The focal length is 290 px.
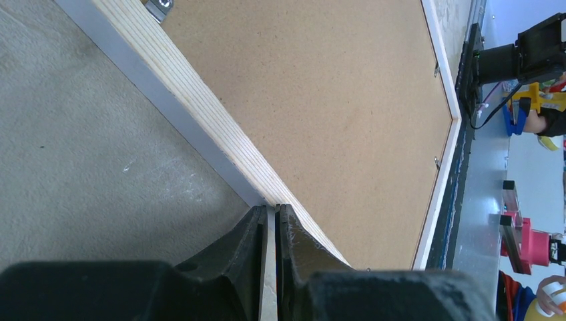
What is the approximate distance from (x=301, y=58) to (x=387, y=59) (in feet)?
0.423

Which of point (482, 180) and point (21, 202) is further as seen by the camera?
point (482, 180)

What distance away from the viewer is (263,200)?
5.74 inches

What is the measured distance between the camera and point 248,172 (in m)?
0.134

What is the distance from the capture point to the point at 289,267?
0.075 meters

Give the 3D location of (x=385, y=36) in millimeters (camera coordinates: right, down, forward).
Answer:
(92, -119, 267)

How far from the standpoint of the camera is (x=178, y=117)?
0.119 m

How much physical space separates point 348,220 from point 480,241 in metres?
0.533

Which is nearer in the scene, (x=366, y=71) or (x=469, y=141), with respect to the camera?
(x=366, y=71)

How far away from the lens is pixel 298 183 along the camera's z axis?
17.7 centimetres

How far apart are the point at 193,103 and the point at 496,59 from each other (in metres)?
0.576

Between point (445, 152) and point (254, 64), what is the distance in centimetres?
34.9

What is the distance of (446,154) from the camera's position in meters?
0.398

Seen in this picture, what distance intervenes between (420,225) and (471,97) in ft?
1.022

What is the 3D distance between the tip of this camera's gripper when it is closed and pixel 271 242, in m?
0.022

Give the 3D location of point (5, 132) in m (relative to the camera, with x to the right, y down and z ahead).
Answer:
(-0.088, -0.009, 0.088)

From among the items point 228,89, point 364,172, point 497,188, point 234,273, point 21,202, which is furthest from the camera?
point 497,188

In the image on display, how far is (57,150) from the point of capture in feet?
0.320

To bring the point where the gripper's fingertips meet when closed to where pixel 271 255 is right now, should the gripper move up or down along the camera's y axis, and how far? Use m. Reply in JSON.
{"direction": "down", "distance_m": 0.028}

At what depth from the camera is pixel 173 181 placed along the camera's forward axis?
127 mm

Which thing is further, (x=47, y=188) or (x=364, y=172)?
(x=364, y=172)

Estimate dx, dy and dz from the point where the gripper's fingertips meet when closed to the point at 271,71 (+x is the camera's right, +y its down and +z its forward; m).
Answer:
(-0.001, -0.076, 0.013)

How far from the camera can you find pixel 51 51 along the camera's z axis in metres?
0.096

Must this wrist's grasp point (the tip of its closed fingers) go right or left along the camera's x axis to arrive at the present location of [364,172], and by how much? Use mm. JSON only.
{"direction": "right", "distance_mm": 71}

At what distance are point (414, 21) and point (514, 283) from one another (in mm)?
1177

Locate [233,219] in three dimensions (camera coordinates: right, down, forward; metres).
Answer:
(-0.028, 0.029, 0.151)

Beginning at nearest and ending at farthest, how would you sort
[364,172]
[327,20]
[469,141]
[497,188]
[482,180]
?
[327,20], [364,172], [469,141], [482,180], [497,188]
